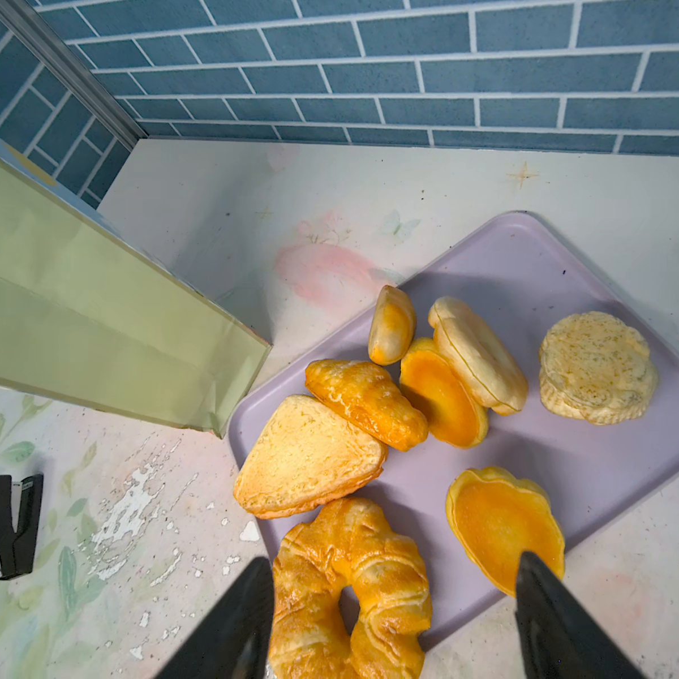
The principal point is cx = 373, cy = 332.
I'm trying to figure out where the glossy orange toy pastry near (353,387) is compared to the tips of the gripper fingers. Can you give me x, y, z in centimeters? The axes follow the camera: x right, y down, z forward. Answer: -2.6, -2.5, 21.8
